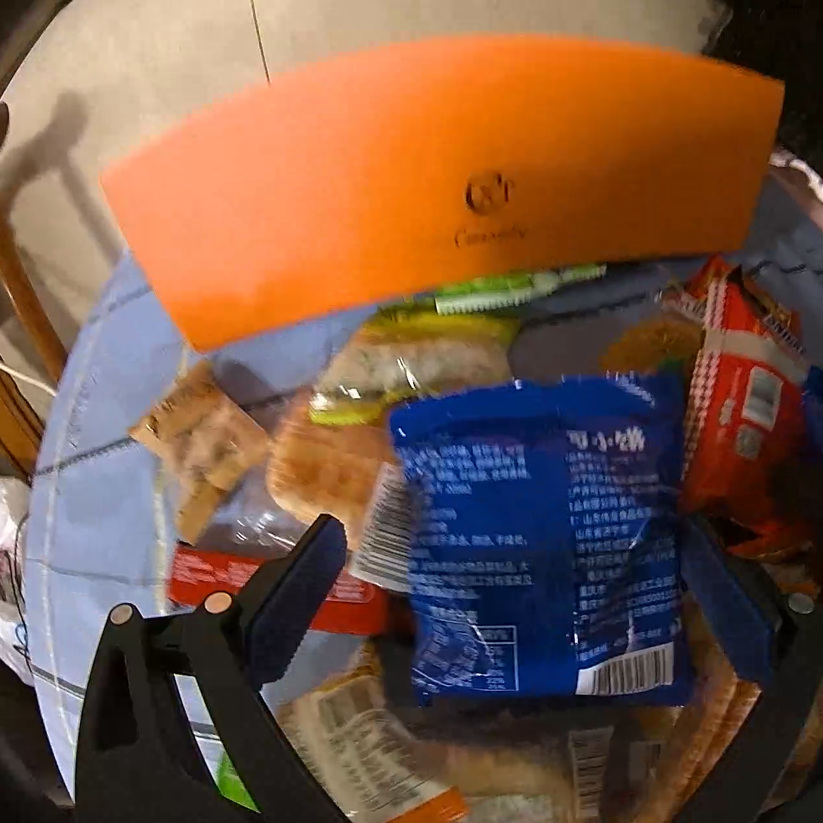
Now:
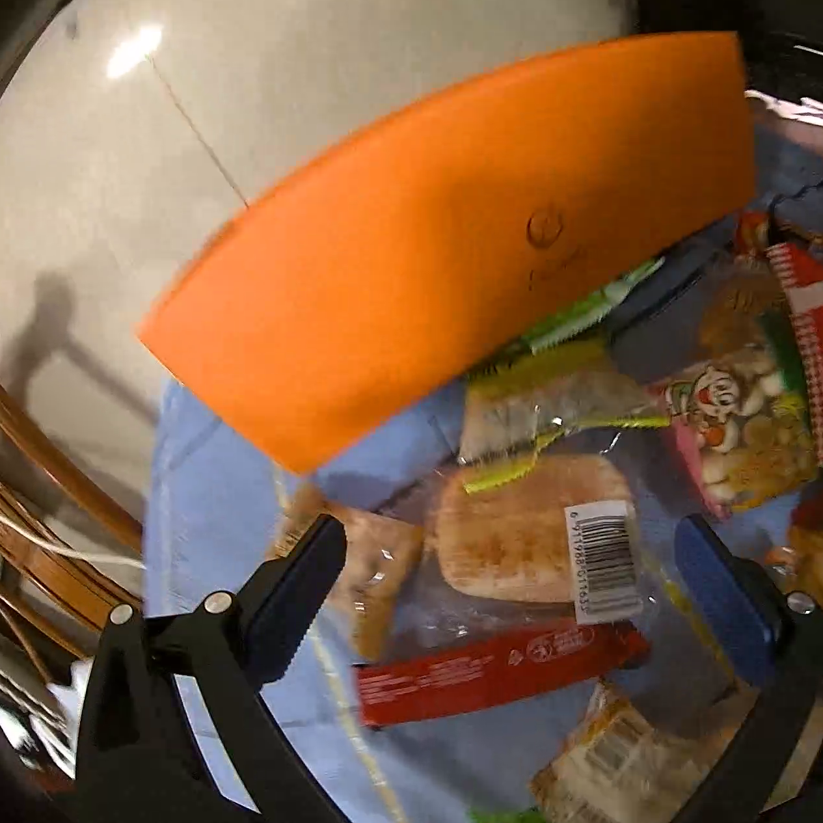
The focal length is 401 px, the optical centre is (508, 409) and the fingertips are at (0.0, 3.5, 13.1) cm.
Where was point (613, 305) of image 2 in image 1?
[537, 294]
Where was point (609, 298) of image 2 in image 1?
[535, 286]
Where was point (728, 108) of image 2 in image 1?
[747, 154]
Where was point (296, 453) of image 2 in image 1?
[200, 332]
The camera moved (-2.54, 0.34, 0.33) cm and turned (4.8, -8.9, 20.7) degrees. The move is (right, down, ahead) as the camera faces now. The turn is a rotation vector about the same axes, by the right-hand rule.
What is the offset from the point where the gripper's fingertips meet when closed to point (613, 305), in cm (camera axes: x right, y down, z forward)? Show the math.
In image 1: (537, 294)
Lens distortion: too large to triangulate
Depth ≈ 20.4 cm
Right of the camera ≈ 5.6 cm
Down from the camera ≈ -5.6 cm
From the fingertips = (right, down, depth) - fingertips = (5.6, -5.6, 20.4) - (0.0, 3.5, 13.1) = (5.6, -9.1, 7.3) cm
Between the fingers? no
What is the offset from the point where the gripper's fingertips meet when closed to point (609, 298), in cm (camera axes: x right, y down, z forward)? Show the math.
In image 1: (535, 286)
Lens distortion: too large to triangulate
Depth ≈ 20.4 cm
Right of the camera ≈ 5.4 cm
Down from the camera ≈ -5.9 cm
From the fingertips = (right, down, depth) - fingertips = (5.4, -5.9, 20.4) - (0.0, 3.5, 13.1) = (5.4, -9.4, 7.3) cm
Between the fingers? no
